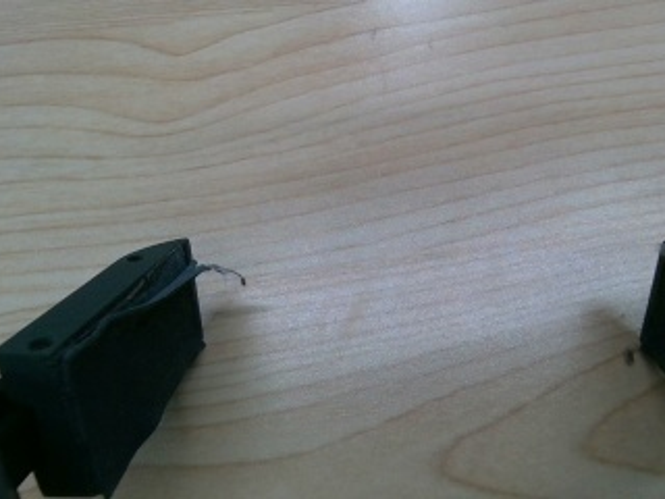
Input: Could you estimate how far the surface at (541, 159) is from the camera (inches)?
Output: 4.4
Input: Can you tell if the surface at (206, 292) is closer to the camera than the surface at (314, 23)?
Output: Yep
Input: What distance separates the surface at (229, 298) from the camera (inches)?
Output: 4.2
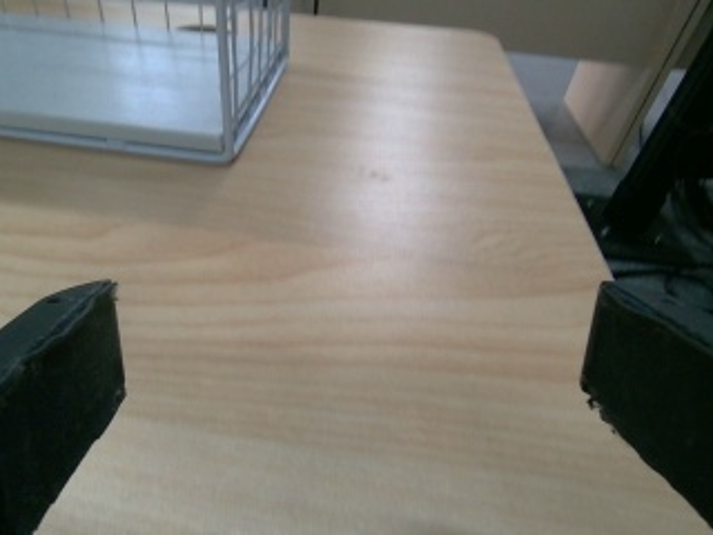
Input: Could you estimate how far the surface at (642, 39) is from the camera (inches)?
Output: 62.6
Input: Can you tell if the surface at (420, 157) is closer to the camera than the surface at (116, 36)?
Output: Yep
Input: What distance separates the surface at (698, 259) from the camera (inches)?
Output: 51.7
